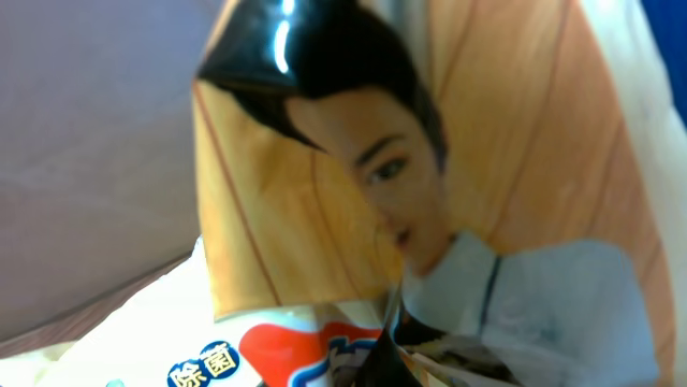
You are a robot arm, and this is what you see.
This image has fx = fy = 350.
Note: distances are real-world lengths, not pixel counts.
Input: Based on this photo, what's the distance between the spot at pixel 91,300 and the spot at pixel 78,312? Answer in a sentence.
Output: The estimated distance from the spot at pixel 78,312 to the spot at pixel 91,300 is 2.5 centimetres.
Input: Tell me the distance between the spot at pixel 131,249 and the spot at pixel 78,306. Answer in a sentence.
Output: The direct distance between the spot at pixel 131,249 and the spot at pixel 78,306 works out to 12.3 centimetres.
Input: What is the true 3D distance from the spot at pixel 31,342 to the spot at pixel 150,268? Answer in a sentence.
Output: The real-world distance between the spot at pixel 31,342 and the spot at pixel 150,268 is approximately 17.6 centimetres.
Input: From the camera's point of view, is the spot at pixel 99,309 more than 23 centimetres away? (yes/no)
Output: yes
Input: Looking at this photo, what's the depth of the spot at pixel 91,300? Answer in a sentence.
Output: From where the picture was taken, the spot at pixel 91,300 is about 33.6 centimetres away.
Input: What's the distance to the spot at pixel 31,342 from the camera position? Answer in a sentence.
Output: The camera depth at the spot at pixel 31,342 is 35.8 centimetres.
